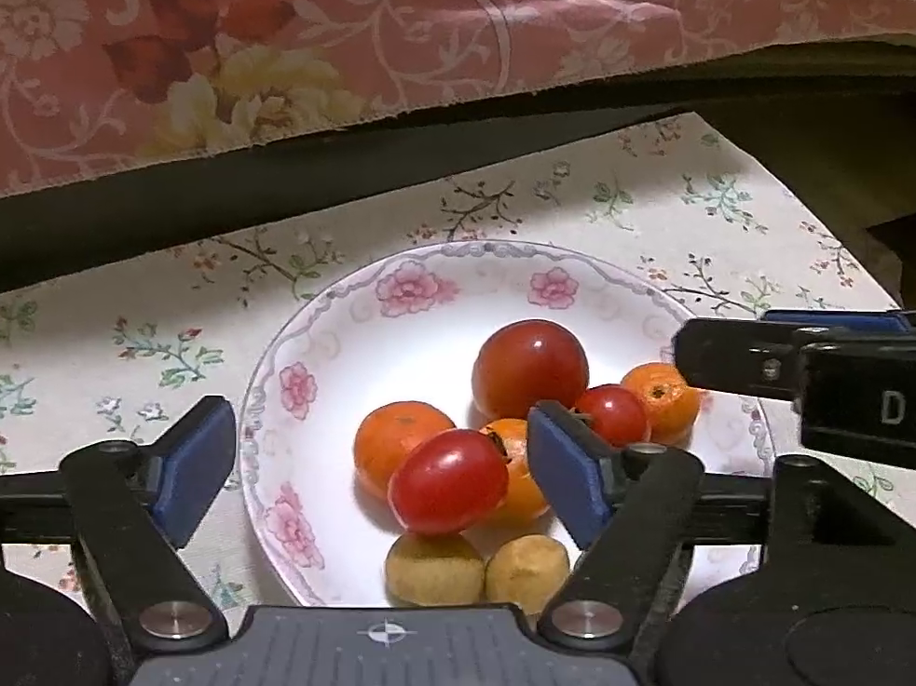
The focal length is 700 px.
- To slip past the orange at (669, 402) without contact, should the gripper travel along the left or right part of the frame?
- Left
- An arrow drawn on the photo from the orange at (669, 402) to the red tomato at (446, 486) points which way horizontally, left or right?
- Left
